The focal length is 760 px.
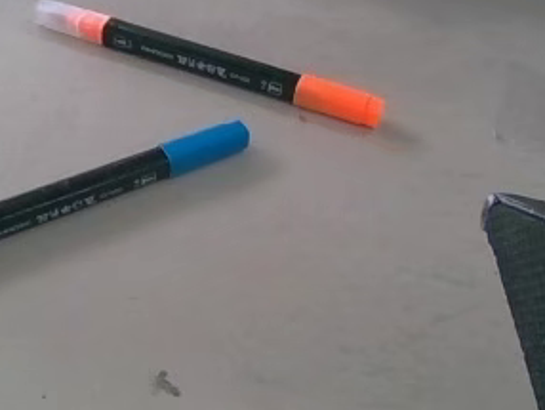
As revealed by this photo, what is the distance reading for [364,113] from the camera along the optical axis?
0.28 m

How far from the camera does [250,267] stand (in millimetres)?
234

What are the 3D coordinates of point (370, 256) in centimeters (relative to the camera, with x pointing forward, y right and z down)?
(24.5, 3.0, 1.6)

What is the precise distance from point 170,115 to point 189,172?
0.03 m

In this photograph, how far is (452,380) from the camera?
0.22 meters

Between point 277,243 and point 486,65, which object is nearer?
point 277,243

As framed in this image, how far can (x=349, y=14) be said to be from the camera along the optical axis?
33.1cm

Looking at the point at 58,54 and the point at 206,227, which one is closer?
the point at 206,227

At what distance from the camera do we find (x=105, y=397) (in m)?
0.20

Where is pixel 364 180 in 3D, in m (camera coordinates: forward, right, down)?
(0.266, 0.031, -0.009)

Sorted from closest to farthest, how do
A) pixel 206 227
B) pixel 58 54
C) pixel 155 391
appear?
pixel 155 391
pixel 206 227
pixel 58 54

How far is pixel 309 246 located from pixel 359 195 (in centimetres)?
3.0

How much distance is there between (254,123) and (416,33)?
0.09 metres

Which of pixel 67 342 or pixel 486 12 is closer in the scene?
pixel 67 342

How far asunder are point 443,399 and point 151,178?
11.1 centimetres

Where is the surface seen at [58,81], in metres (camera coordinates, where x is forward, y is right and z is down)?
(0.278, -0.082, -0.048)

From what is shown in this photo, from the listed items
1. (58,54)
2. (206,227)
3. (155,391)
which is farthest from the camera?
(58,54)

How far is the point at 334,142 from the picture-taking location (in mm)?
277

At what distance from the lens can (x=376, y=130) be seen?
0.28 m

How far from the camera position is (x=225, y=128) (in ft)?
0.86

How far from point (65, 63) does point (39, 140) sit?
0.04 m

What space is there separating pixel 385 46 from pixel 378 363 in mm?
148

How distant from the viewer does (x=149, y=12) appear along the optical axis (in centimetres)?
31.3
